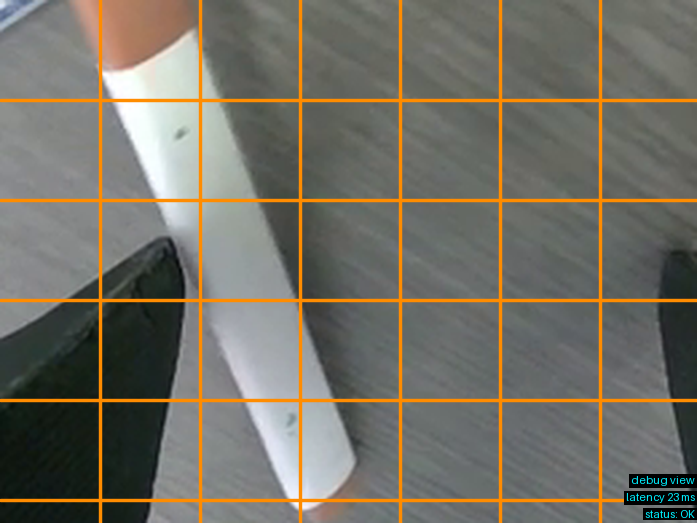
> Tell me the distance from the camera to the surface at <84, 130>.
About 16.0cm
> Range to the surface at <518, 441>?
About 17.6cm
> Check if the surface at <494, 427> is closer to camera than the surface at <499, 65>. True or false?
False
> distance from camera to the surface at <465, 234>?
About 15.4cm
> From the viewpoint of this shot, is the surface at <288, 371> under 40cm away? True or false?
True
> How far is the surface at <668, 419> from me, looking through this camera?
About 16.5cm
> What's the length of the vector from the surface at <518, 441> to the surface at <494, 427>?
About 0.5cm
